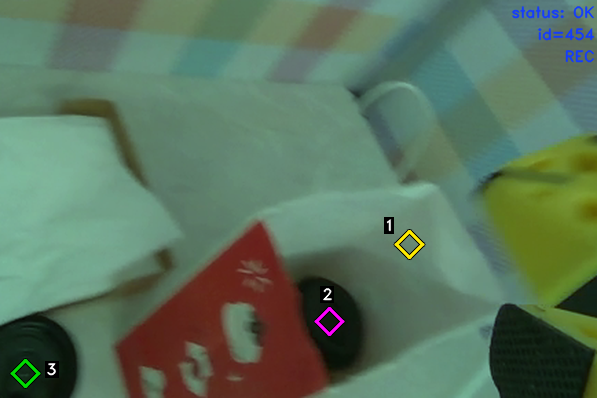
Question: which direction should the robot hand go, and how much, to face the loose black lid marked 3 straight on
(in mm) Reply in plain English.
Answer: The gripper is lined up with the loose black lid marked 3 once it moves 166 millimetres to the left and 311 millimetres down.

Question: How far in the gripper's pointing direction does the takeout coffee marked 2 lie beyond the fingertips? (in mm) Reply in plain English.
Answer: The remaining forward travel before the fingers are even with the takeout coffee marked 2 is 304 millimetres.

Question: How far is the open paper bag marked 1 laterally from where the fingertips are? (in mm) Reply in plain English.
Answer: The TCP must translate sideways to align with the open paper bag marked 1, by 171 millimetres to the right.

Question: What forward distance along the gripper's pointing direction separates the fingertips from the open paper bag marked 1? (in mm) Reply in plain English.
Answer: Along where the gripper points, the separation between its tips and the open paper bag marked 1 is 328 millimetres.

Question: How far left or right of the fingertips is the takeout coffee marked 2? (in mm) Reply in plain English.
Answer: Measured sideways from the fingers, the position of the takeout coffee marked 2 is 100 millimetres to the right.

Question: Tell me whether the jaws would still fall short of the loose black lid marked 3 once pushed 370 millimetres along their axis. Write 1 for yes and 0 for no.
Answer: 0

